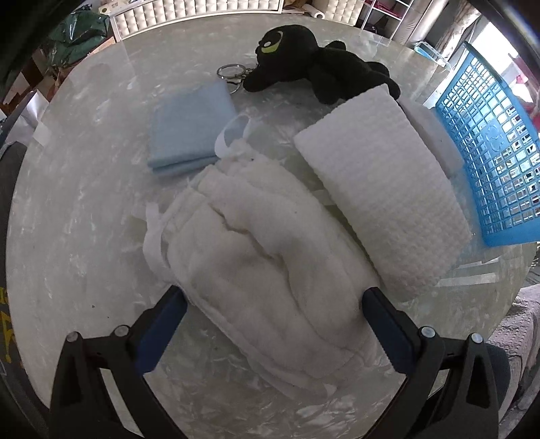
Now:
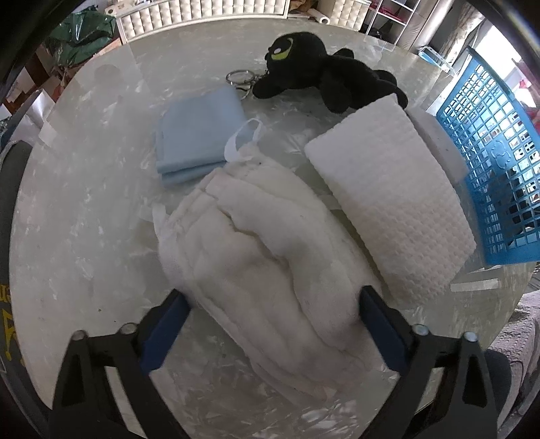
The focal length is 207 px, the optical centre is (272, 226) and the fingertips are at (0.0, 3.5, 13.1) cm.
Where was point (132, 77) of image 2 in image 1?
[125, 75]
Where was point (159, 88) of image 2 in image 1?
[152, 84]
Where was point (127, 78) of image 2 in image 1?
[120, 75]
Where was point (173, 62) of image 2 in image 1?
[166, 59]
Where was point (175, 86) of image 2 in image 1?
[168, 82]
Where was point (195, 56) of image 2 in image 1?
[187, 52]
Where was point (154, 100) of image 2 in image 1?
[146, 96]
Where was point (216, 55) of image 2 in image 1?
[209, 51]
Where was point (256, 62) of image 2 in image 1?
[247, 57]
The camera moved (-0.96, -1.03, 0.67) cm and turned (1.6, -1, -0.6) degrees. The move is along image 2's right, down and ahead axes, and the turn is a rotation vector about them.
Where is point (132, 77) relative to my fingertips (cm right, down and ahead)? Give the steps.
Same point in image 1: (125, 75)
Lens distortion: too large to triangulate
Estimated depth ≈ 14.1 cm
Right of the camera ≈ -15.3 cm
Down from the camera ≈ -16.2 cm
From the fingertips = (right, down, depth) - fingertips = (-15.3, -16.2, 14.1) - (0.0, 3.5, 13.1) = (-15.3, -19.7, 1.0) cm
Would closing now pinch that exact spot? no
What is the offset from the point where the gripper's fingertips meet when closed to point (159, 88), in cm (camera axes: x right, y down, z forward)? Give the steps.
Same point in image 1: (152, 84)
Lens distortion: too large to triangulate
Estimated depth ≈ 14.2 cm
Right of the camera ≈ -10.7 cm
Down from the camera ≈ -13.1 cm
From the fingertips = (right, down, depth) - fingertips = (-10.7, -13.1, 14.2) - (0.0, 3.5, 13.1) = (-10.7, -16.6, 1.1) cm
Would closing now pinch that exact spot? no
